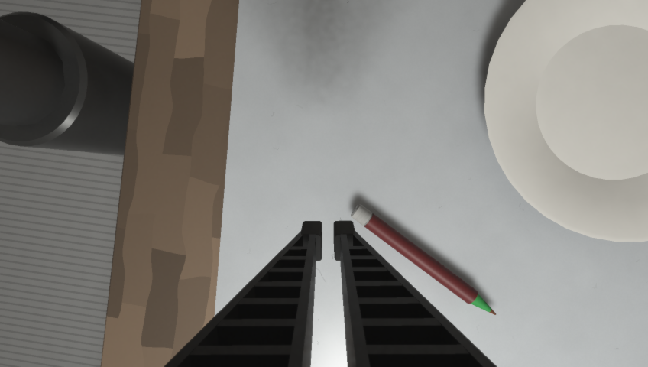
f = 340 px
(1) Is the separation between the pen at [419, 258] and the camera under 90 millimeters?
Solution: No.
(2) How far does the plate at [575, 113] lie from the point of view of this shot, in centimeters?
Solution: Approximately 22.7 centimeters.
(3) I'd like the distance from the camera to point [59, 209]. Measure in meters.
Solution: Around 0.936 meters.
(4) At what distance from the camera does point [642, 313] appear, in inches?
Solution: That's 9.1 inches.
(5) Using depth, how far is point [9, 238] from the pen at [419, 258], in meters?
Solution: I'd say 1.176 meters.
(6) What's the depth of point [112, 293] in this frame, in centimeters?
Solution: Close to 25.3 centimeters.
